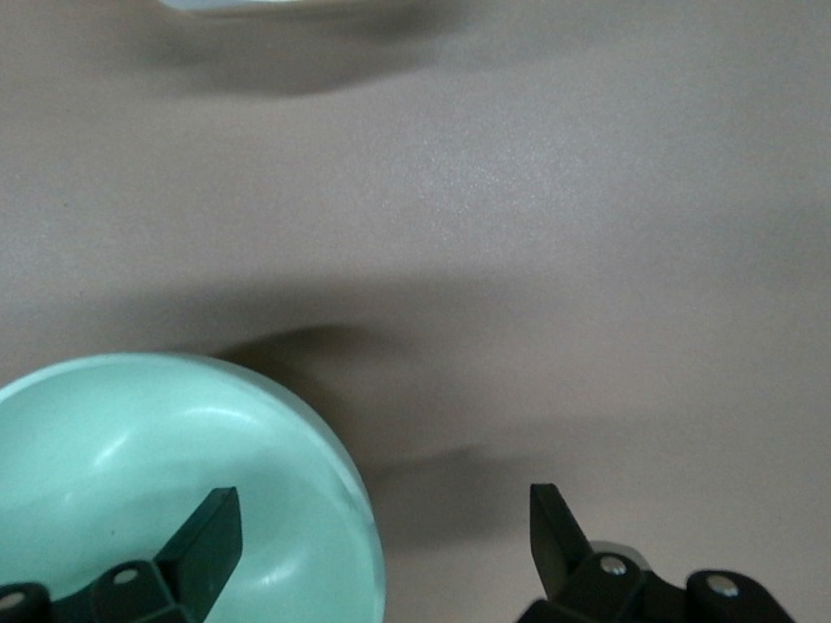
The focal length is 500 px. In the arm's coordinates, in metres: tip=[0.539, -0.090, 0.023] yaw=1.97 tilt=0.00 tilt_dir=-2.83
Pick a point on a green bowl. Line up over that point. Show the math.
Green bowl: pixel (117, 441)
Spot straight below the gripper: (385, 496)
Error right in the image ≈ -0.092 m
Error up in the image ≈ 0.016 m
Image right, in the arm's axes = (cos(yaw), sin(yaw)) = (cos(1.97), sin(1.97)) = (-0.389, 0.921)
Image up, in the arm's axes = (-sin(yaw), cos(yaw)) = (-0.921, -0.389)
Move = error right * image right + error up * image up = -0.092 * (-0.389, 0.921) + 0.016 * (-0.921, -0.389) = (0.021, -0.091) m
Target = tip + move = (0.539, -0.090) + (0.021, -0.091) = (0.560, -0.181) m
Length of the move = sqrt(0.021^2 + (-0.091)^2) = 0.093 m
Lined up to begin with (within 0.02 m)? 0.093 >= 0.02, so no
